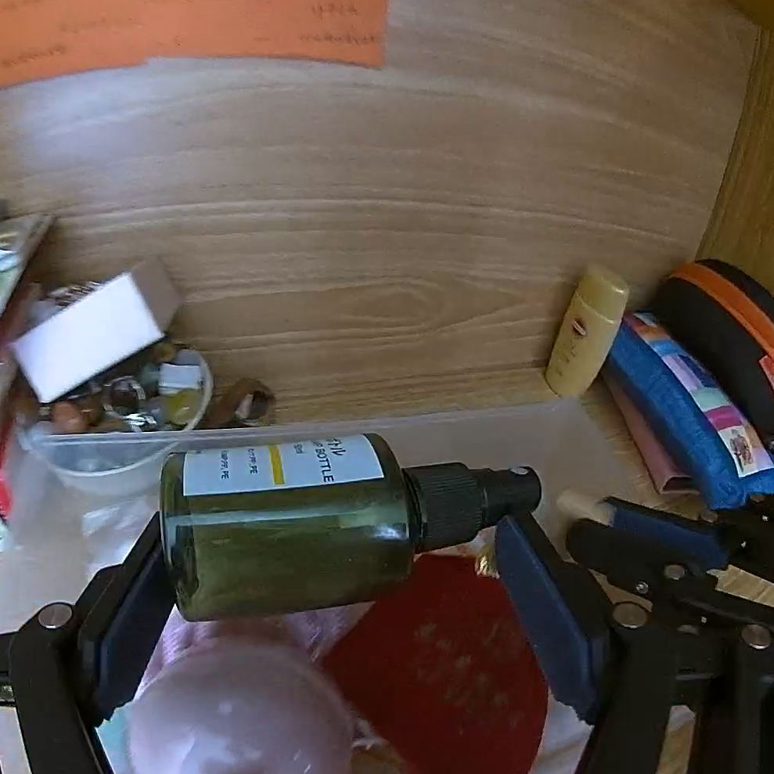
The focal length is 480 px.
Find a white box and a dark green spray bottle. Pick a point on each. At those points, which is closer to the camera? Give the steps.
White box: at (94, 332), depth ~ 19.2 cm
Dark green spray bottle: at (297, 523), depth ~ 9.2 cm
Compare the depths: 9.2 < 19.2
Closer to the camera: dark green spray bottle
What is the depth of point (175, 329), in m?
0.279
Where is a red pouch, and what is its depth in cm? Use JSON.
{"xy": [446, 684], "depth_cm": 11.1}
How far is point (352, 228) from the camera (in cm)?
26.9
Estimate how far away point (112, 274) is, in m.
0.246
